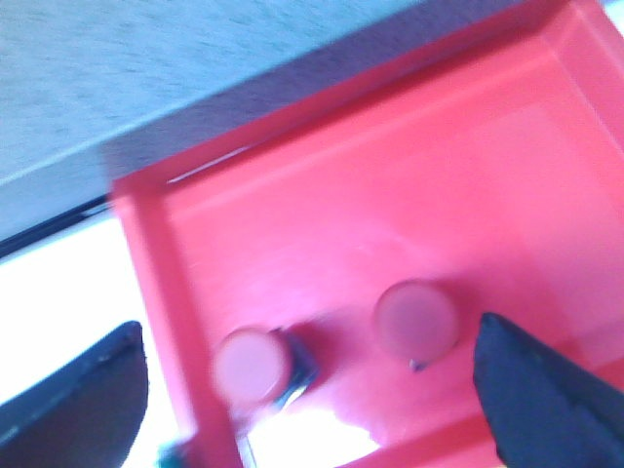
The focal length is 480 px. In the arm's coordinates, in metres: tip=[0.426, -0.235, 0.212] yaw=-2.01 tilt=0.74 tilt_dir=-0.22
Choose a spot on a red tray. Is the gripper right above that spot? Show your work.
Red tray: at (469, 177)
Spot straight below the gripper: (383, 382)
Gap right in the image ≈ 0.065 m
Gap up in the image ≈ 0.123 m
Image right, in the arm's axes = (cos(yaw), sin(yaw)) = (cos(-2.01), sin(-2.01)) = (-0.425, -0.905)
Image up, in the arm's axes = (-sin(yaw), cos(yaw)) = (0.905, -0.425)
Move = gap right × image right + gap up × image up = 0.065 × (-0.425, -0.905) + 0.123 × (0.905, -0.425) = (0.084, -0.111) m
Target = tip + move = (0.426, -0.235) + (0.084, -0.111) = (0.510, -0.346) m
Distance to move = √(0.084² + (-0.111)²) = 0.139 m
Lined up (within 0.02 m)? 0.139 ≥ 0.02, so no
